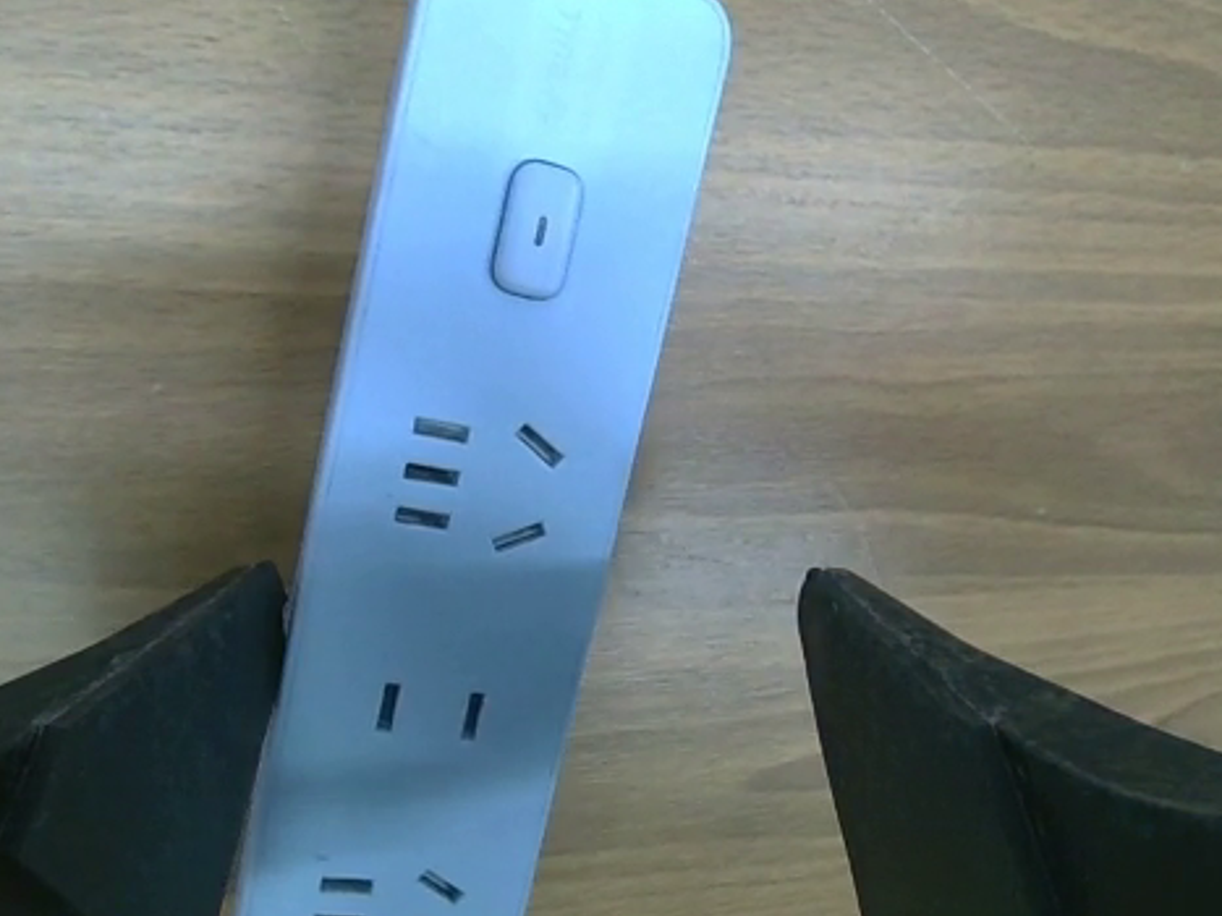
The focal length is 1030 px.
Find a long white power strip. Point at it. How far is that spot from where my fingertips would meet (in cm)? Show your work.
Where the fingertips would meet: pixel (542, 590), depth ≈ 14.9 cm
Long white power strip: pixel (561, 64), depth ≈ 13.6 cm
Ahead = object depth - fingertip depth = 13.6 - 14.9 = -1.3 cm
Right of the fingertips ≈ 0.3 cm
Down from the fingertips ≈ -7.1 cm
Distance = √(ahead² + right² + down²) = √((-1.3)² + 0.3² + (-7.1)²) = 7.2 cm
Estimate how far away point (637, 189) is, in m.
0.142
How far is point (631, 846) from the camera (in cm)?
19.7
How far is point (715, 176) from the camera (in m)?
0.174
